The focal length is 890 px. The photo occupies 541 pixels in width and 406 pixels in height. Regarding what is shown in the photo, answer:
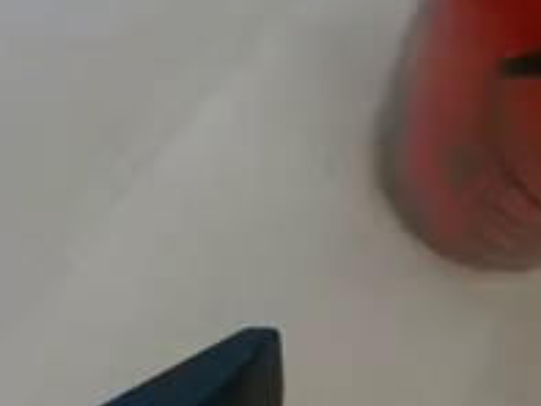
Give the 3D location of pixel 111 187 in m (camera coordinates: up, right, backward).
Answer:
(0.004, -0.037, -0.229)

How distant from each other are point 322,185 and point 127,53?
0.06 meters

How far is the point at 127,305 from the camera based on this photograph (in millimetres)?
222

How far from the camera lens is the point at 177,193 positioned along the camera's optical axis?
229 mm

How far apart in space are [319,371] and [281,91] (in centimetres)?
7.2

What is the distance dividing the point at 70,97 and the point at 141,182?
0.03 metres

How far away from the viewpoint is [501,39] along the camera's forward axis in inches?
5.29

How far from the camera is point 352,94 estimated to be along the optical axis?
0.775 feet

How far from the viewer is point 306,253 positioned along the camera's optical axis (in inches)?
8.88

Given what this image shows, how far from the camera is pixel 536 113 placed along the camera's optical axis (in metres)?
0.14

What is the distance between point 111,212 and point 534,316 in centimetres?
10.8

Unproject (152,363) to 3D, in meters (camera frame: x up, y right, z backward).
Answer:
(-0.038, -0.026, -0.218)

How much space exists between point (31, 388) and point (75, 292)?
23mm

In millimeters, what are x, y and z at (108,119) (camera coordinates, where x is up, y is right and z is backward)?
(21, -38, -233)

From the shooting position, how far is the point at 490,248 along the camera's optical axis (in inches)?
7.99

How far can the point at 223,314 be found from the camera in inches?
8.72

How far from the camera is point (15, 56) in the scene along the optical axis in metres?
0.24

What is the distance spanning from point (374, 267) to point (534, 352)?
1.83 inches
